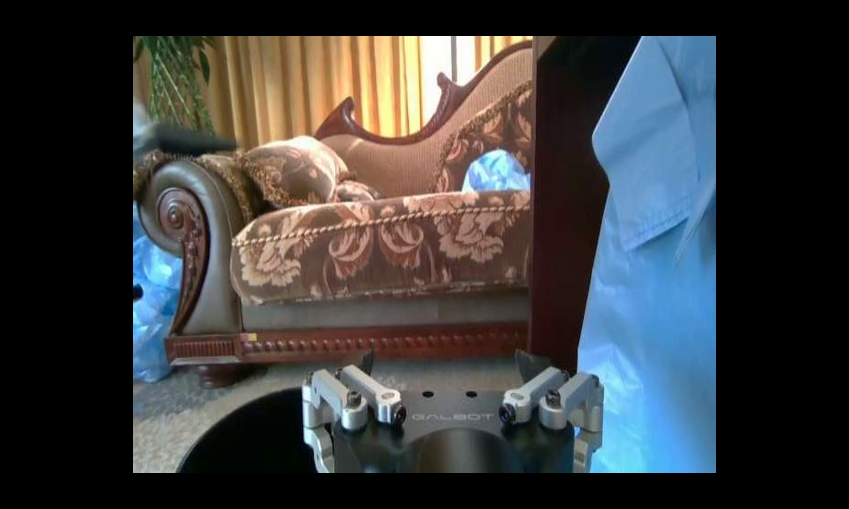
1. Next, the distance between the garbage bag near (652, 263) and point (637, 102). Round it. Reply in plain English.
The garbage bag near (652, 263) and point (637, 102) sit about 0.09 m from each other.
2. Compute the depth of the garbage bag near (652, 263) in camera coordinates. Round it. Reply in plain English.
The distance between the camera and the garbage bag near (652, 263) comes out to 0.23 m.
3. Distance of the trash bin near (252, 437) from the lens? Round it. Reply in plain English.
The estimated depth of the trash bin near (252, 437) from the camera is 0.48 m.
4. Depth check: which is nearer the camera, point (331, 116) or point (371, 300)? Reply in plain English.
Depth-wise, of point (331, 116) and point (371, 300), the nearer is point (371, 300).
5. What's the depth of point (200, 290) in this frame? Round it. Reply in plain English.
Relative to the camera, point (200, 290) sits at a depth of 0.98 m.
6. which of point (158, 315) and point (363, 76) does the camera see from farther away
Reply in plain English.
Between point (158, 315) and point (363, 76), the object deeper in the scene is point (363, 76).
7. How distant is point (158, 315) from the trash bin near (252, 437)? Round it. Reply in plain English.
The trash bin near (252, 437) and point (158, 315) are 1.00 m apart.
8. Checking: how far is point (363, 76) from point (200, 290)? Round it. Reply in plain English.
Point (363, 76) and point (200, 290) are 1.78 m apart.
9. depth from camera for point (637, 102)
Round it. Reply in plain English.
The range from the camera to point (637, 102) is 0.23 m.
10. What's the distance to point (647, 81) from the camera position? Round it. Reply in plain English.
Point (647, 81) appears at a camera distance of 0.22 m.
